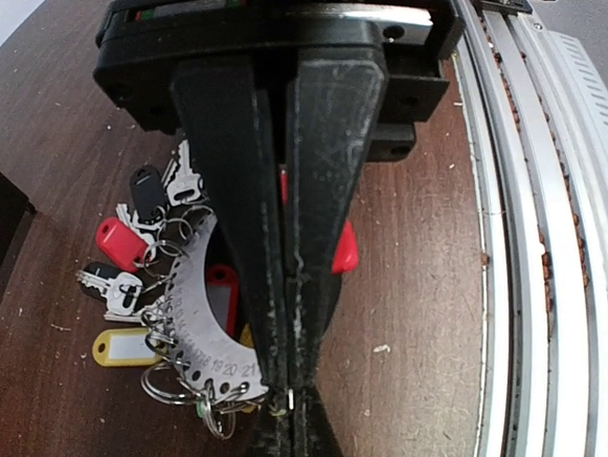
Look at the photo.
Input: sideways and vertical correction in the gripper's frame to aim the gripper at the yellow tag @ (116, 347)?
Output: left 98 millimetres, down 50 millimetres
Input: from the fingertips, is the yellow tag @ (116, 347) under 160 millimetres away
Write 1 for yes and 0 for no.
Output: 1
